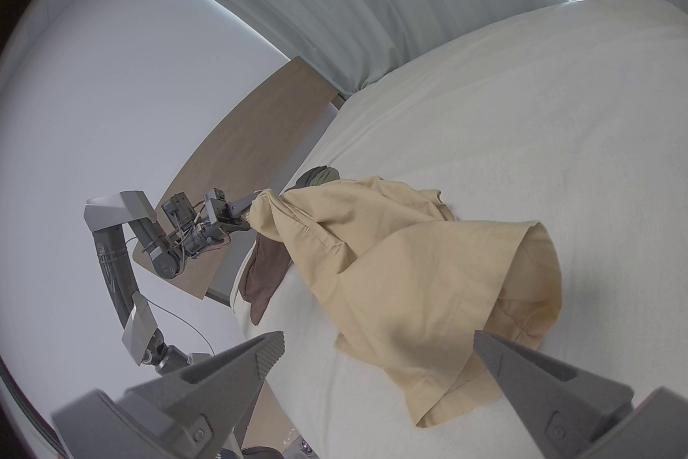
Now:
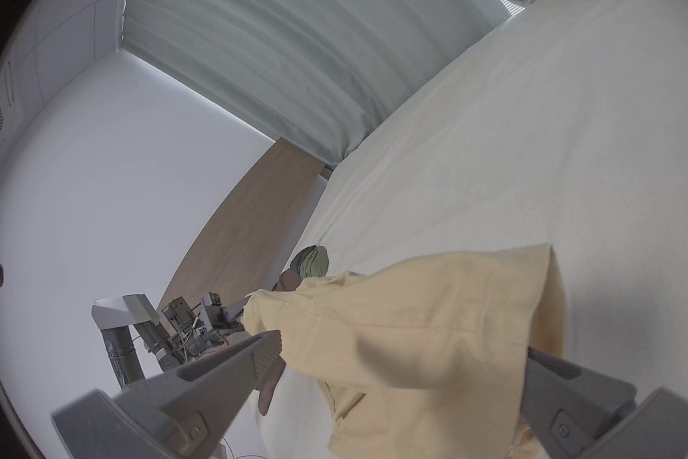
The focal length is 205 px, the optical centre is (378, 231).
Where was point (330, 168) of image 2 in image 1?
[343, 97]
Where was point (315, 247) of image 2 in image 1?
[326, 167]
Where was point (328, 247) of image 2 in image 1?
[339, 169]
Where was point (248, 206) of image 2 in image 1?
[255, 121]
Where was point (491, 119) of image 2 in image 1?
[530, 83]
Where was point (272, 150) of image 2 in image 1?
[287, 67]
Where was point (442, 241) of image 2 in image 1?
[471, 169]
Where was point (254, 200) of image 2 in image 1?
[261, 115]
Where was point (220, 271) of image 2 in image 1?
[219, 184]
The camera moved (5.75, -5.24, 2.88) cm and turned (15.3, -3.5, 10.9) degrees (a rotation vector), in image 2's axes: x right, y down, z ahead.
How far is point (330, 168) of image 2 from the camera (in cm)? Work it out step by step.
In image 1: (343, 97)
Lens distortion: too large to triangulate
Depth by eye ~ 147.7 cm
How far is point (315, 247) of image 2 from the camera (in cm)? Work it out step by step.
In image 1: (326, 167)
Lens distortion: small
With the camera's turn undone = (326, 167) rotated by (-15.3, 3.5, -10.9) degrees = (335, 233)
Shift in x = 335 - 315 = 20 px
Pixels from centre = 335 - 378 = -43 px
Depth = (focal length * move right - pixels from centre * move ahead) / shift = (205 * 5.75 - (-43) * 2.88) / 20 = (1178.75 - (-123.84)) / 20 = 1302.59 / 20 = 65.1 cm
